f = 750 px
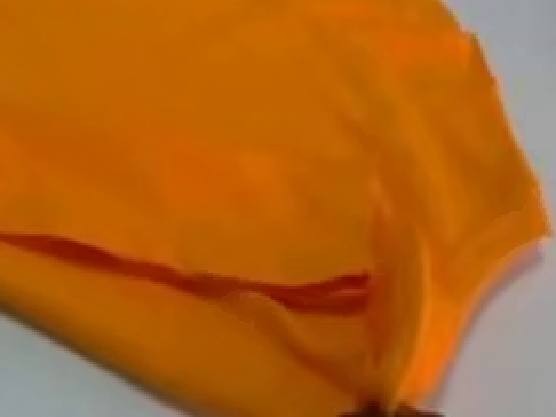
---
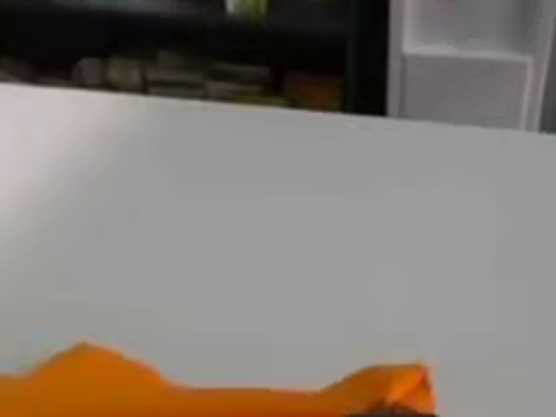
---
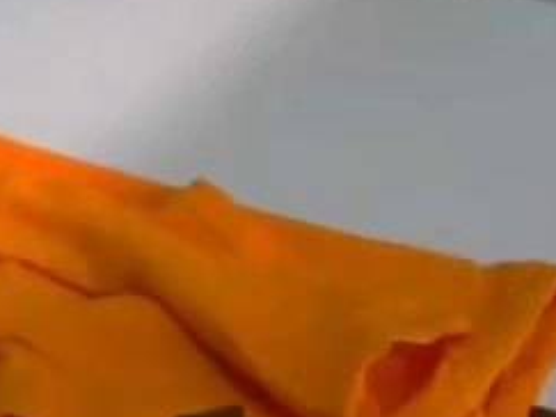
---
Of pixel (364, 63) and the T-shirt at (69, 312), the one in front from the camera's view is the T-shirt at (69, 312).
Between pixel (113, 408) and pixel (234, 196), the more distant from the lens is pixel (234, 196).
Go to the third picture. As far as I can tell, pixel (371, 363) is 28.7 cm from the camera.
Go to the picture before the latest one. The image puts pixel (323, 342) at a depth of 32.2 cm.
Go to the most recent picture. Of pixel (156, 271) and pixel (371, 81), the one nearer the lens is pixel (156, 271).
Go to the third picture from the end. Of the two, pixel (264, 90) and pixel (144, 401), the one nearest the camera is pixel (144, 401).
